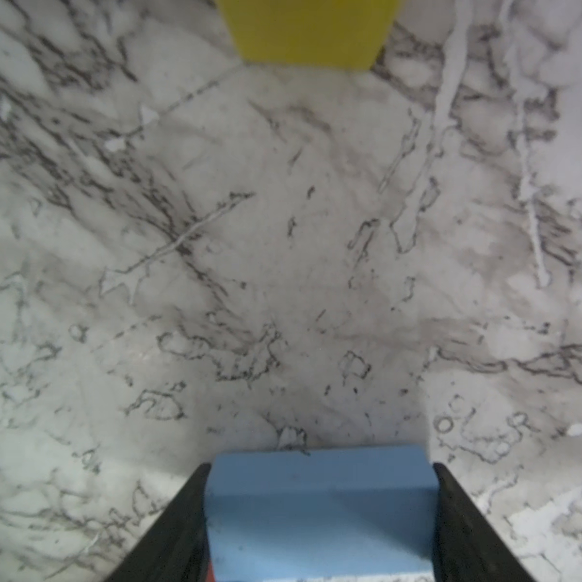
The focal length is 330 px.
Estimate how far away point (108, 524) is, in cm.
10.3
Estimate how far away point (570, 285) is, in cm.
8.8
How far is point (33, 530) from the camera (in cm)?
10.3
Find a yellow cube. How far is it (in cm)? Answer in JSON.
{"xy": [293, 25], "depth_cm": 5.6}
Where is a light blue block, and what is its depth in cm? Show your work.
Pixel: (318, 514)
Opposite edges: (206, 519), (435, 509)
Apparent size = √((435 − 206)² + (519 − 509)²) = 229 px
Actual size ≈ 5.8 cm
Depth = focal length × actual size / apparent size = 330 × 5.8 / 229 = 8.4 cm
